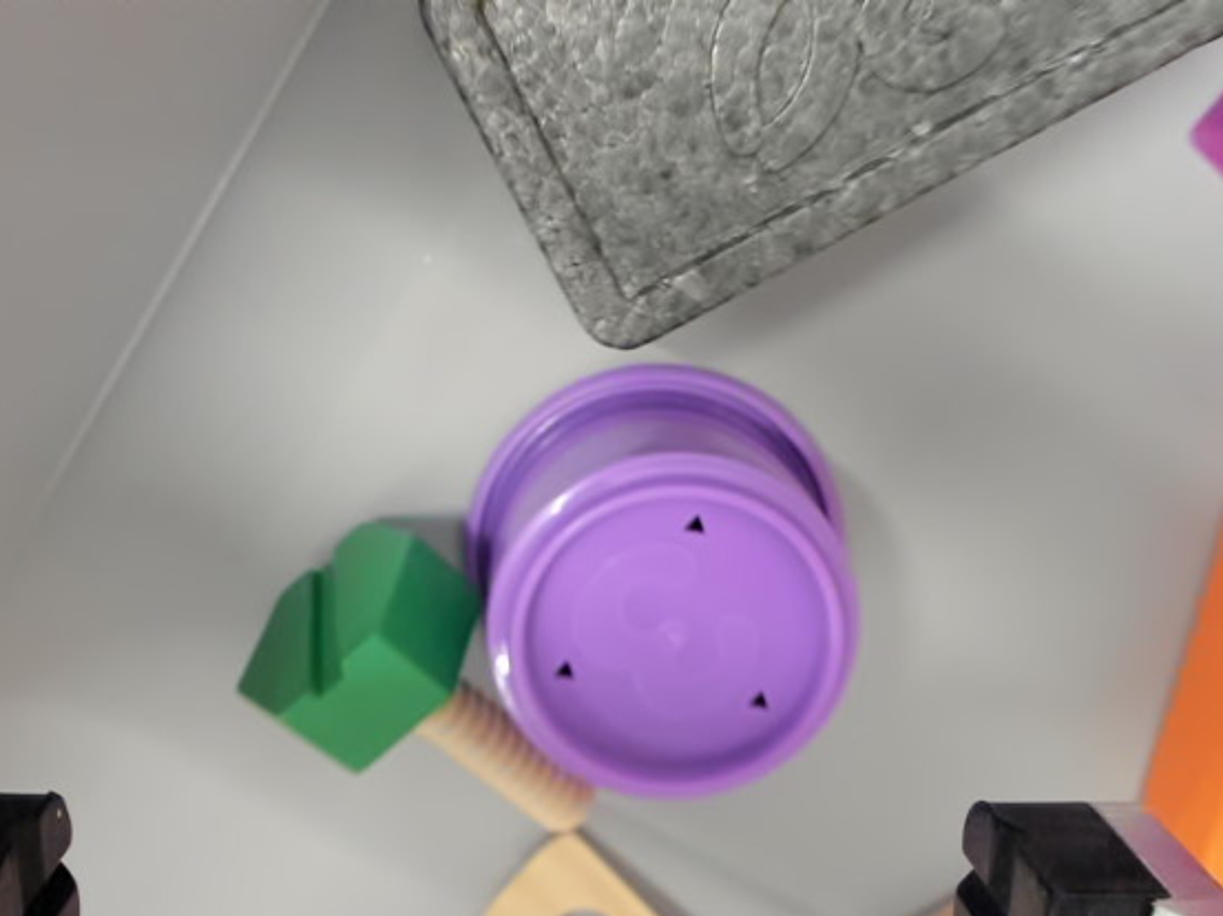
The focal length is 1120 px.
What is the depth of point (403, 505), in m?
0.17
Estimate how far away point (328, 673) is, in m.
0.15
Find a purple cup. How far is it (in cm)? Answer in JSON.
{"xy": [662, 565], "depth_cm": 14.2}
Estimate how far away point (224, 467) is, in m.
0.17
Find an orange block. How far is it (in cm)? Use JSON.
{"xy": [1201, 790], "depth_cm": 17.5}
